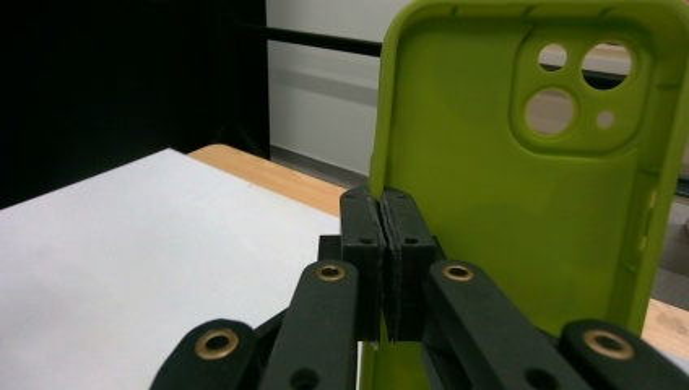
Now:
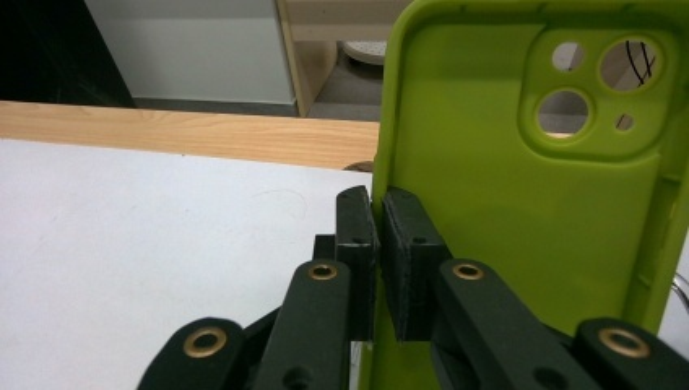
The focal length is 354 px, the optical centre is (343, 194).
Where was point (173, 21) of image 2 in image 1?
[322, 96]
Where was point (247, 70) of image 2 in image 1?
[368, 148]
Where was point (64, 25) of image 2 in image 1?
[247, 83]
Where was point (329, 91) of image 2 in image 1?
hidden
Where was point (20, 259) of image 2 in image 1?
[290, 277]
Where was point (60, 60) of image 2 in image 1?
[233, 106]
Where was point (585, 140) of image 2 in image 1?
moved
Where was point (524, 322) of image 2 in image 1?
on the gripper
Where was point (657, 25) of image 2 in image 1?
on the gripper
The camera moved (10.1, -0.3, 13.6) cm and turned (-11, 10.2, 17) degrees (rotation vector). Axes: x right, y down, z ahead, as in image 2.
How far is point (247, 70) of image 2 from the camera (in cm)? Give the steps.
Same point in image 1: (368, 148)
Lens distortion: small
Without the rotation = (368, 148) rotated by (11, -10.2, -17) degrees = (279, 80)
Disparity in x = 279 - 247 = 32 px
Pixels from centre = 279 - 343 = -64 px
Depth = (focal length * move right - pixels from centre * move ahead) / disparity = (354 * 10.1 - (-64) * 13.6) / 32 = (3575.4 - (-870.4)) / 32 = 4445.8 / 32 = 138.9 cm
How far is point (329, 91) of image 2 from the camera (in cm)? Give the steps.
Same point in image 1: hidden, so can't triangulate
Estimated depth ≈ 165.3 cm
